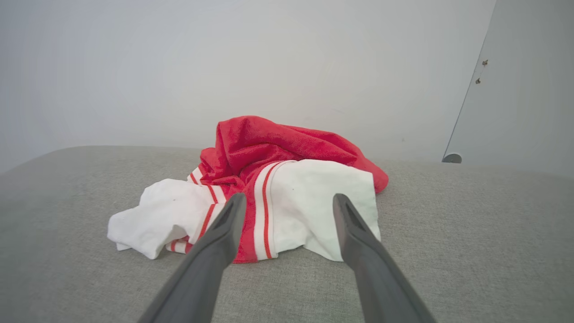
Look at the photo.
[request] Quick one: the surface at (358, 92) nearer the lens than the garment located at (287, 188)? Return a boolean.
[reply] false
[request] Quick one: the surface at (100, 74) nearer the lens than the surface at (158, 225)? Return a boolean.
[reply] false
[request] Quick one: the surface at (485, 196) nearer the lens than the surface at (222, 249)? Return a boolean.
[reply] false
